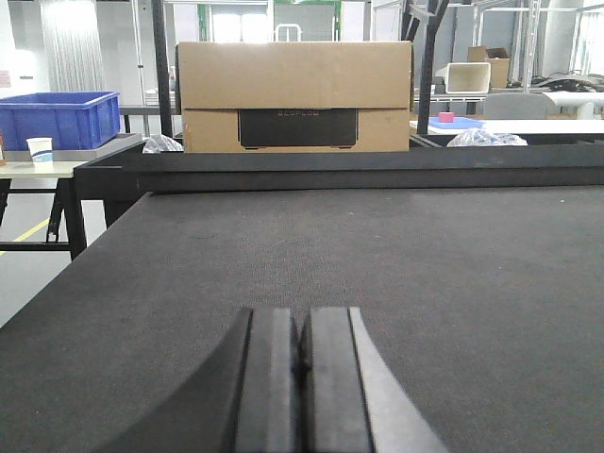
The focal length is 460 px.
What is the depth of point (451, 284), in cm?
52.2
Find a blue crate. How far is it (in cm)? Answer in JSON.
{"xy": [61, 118], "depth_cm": 119.5}
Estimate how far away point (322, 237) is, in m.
0.674
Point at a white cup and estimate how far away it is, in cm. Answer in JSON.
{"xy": [40, 149], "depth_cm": 118.5}
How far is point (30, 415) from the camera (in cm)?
33.7
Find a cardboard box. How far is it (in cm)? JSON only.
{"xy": [294, 94], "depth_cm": 104.9}
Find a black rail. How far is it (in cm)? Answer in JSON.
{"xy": [330, 170], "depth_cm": 92.4}
